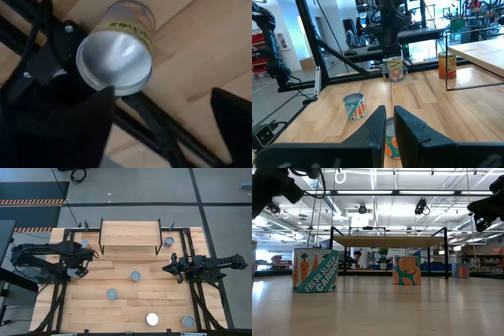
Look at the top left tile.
Compute the x-y correction (end-effector frame, no approach) needed to point the gripper at the seventh can at pixel (114, 63). In millimetres, please.
Left: 41mm, up: 1mm.
Compute the x-y correction (end-effector frame, no approach) needed to point the gripper at the black frame rail at pixel (10, 35). In millimetres, please.
Left: 195mm, up: 8mm.
How far should the end effector advance along its axis to be level with the black frame rail at pixel (10, 35)? In millimetres, please.
148mm.
Tell me the distance from the viewpoint to the seventh can at pixel (114, 63). In millimetres, please.
165mm.
